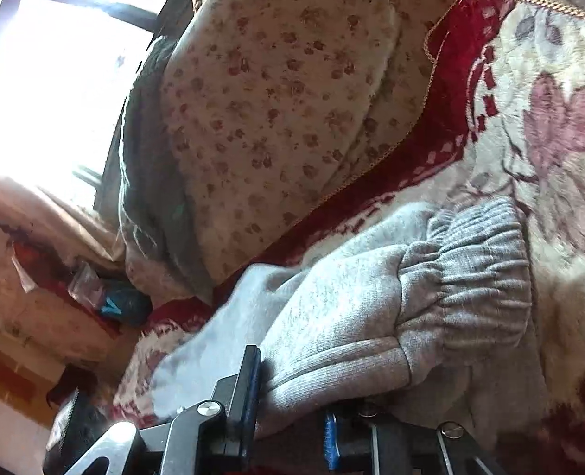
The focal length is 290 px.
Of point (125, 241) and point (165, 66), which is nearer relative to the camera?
point (165, 66)

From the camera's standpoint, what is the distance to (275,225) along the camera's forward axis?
2.031ft

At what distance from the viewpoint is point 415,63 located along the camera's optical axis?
362mm

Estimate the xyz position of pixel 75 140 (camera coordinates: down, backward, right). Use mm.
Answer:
(-622, -1235, -1230)

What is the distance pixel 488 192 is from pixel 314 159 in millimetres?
339

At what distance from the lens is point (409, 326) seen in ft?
0.291

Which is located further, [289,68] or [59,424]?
[289,68]

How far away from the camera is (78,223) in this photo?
42.12 inches

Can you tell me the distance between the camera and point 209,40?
0.498 m

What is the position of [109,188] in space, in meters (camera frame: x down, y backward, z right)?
(-0.281, -1.224, -0.917)

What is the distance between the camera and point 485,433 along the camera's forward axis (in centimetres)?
10.1

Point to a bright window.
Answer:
[46,81]

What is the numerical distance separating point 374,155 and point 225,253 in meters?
0.450

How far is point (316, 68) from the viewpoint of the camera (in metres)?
0.473

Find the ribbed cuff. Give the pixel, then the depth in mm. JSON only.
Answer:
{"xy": [467, 285], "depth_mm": 94}

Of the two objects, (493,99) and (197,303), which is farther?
(197,303)

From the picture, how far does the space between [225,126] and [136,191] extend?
0.373 meters

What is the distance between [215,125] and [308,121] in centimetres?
22.6

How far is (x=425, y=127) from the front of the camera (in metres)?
0.388
